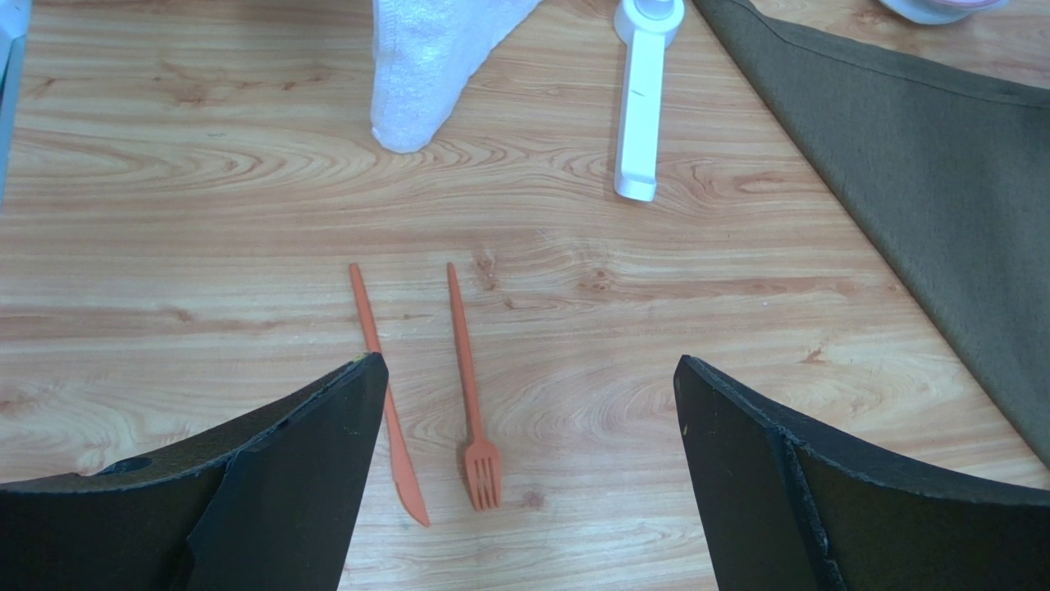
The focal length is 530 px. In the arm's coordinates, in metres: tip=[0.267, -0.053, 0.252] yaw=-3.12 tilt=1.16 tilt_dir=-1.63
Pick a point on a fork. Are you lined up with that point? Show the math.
Fork: at (469, 382)
Spot straight below the gripper: (470, 418)
Gap right in the picture ~ -0.001 m
Gap up in the picture ~ 0.025 m
Picture right, in the arm's axes = (cos(yaw), sin(yaw)) = (cos(-3.12), sin(-3.12)) = (-1.000, -0.022)
Picture up, in the arm's axes = (-sin(yaw), cos(yaw)) = (0.022, -1.000)
Move = gap right * picture right + gap up * picture up = -0.001 * (-1.000, -0.022) + 0.025 * (0.022, -1.000) = (0.002, -0.025) m
New position = tip + move = (0.267, -0.053) + (0.002, -0.025) = (0.269, -0.078) m
Length of the move = sqrt(0.002**2 + (-0.025)**2) = 0.025 m
Lined up (within 0.02 m)? 0.025 >= 0.02, so no
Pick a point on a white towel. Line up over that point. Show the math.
White towel: at (431, 61)
Spot straight below the gripper: (470, 418)
Gap right in the picture ~ -0.039 m
Gap up in the picture ~ 0.188 m
Picture right, in the arm's axes = (cos(yaw), sin(yaw)) = (cos(-3.12), sin(-3.12)) = (-1.000, -0.022)
Picture up, in the arm's axes = (-sin(yaw), cos(yaw)) = (0.022, -1.000)
Move = gap right * picture right + gap up * picture up = -0.039 * (-1.000, -0.022) + 0.188 * (0.022, -1.000) = (0.043, -0.187) m
New position = tip + move = (0.267, -0.053) + (0.043, -0.187) = (0.310, -0.240) m
Length of the move = sqrt(0.043**2 + (-0.187)**2) = 0.192 m
Lined up before the move (within 0.02 m)? 0.192 >= 0.02, so no
